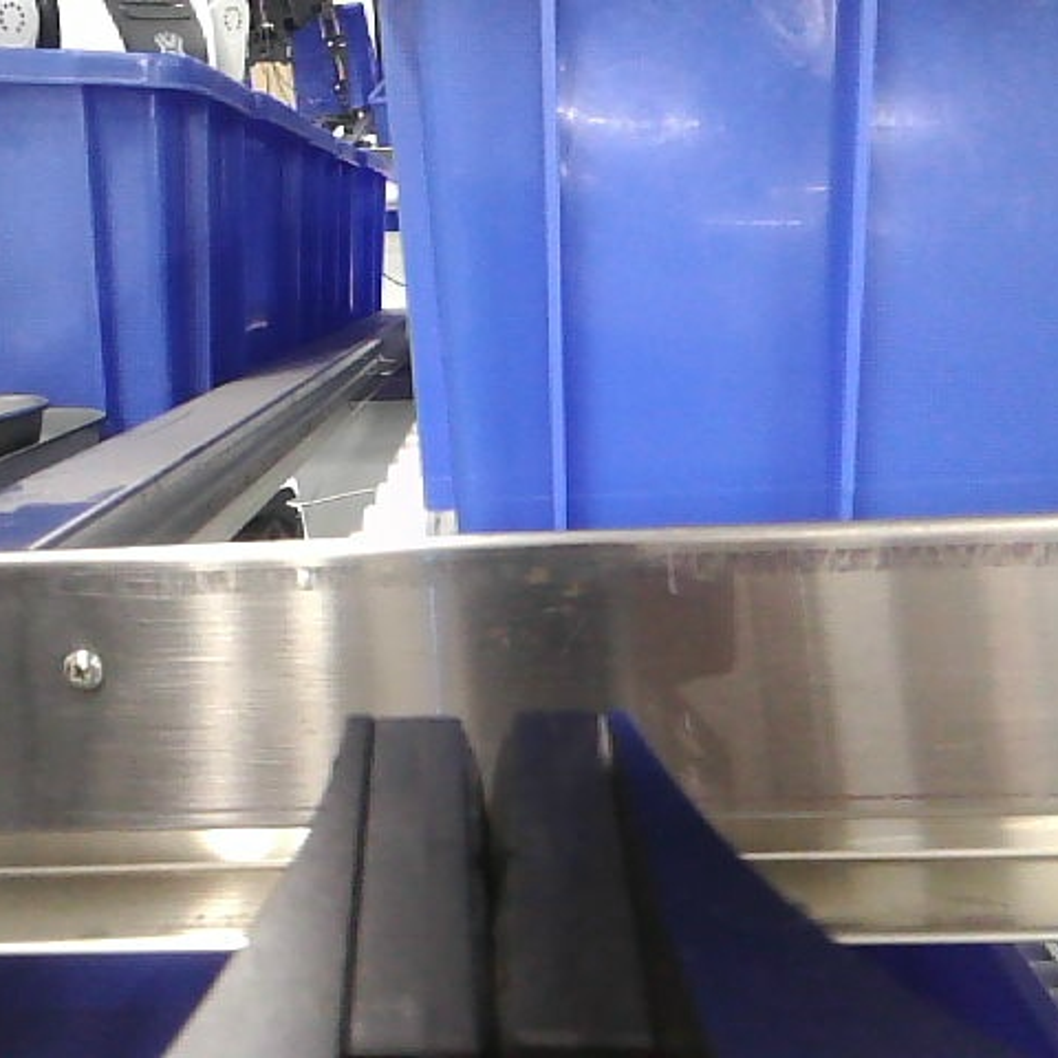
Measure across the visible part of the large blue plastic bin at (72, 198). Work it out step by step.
Real size ≈ 14.7 cm
Edge pixels: (66, 402), (77, 54)
Size in the image = √((77 − 66)² + (402 − 54)²) = 348 px
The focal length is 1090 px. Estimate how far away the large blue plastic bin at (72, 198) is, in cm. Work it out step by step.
Depth = focal length × real size ÷ size in the image = 1090 × 14.7 ÷ 348 = 46.0 cm
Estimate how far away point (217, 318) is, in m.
0.543
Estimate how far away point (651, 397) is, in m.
0.248
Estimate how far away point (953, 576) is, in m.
0.240
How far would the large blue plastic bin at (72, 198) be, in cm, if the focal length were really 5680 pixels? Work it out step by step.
Depth = focal length × real size ÷ size in the image = 5680 × 14.7 ÷ 348 = 239.9 cm
